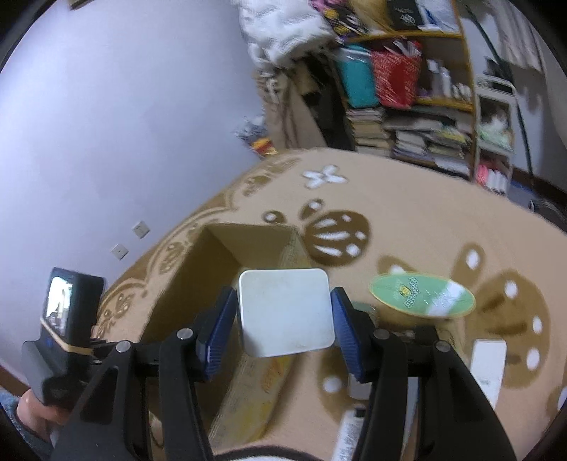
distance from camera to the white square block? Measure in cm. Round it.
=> 11 cm
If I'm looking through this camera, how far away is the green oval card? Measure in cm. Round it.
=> 22 cm
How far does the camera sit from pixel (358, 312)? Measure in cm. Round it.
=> 9 cm
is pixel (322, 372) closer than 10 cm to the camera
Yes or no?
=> no
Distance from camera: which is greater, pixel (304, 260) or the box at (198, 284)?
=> the box at (198, 284)
